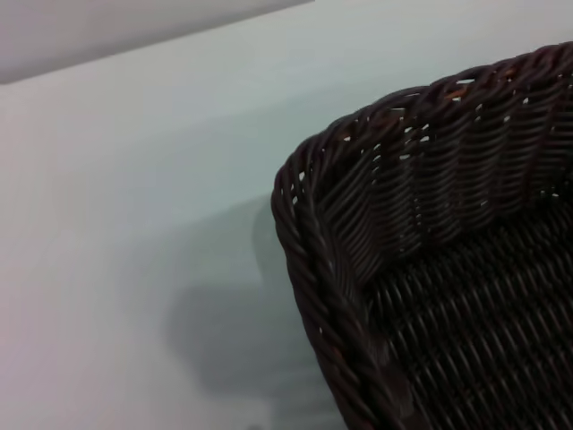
Prompt: Estimate the real-world distance between pixel (420, 15) and pixel (526, 417). Report lengths in cm. Roughly is fine.
Response: 36 cm

Prompt: Depth-wise, pixel (224, 329) or pixel (269, 21): which comes first?
Response: pixel (224, 329)

Prompt: Please determine whether pixel (181, 350) is closer to the camera than pixel (420, 15). True or false?
Response: true

Prompt: How much distance separates the camera from pixel (451, 253)? Report lengths in cm. Roughly is fine.
Response: 40 cm

Prompt: How much farther than pixel (526, 417) is pixel (25, 237) from the camera? Report lengths in cm. Roughly is fine.
Response: 8 cm

Prompt: For the log: distance between pixel (181, 350) and pixel (269, 21)? Report lengths in cm. Roughly is fine.
Response: 31 cm

Prompt: Give the 3D distance separating pixel (224, 329) and pixel (25, 237). Report lengths in cm. Roughly is fine.
Response: 17 cm

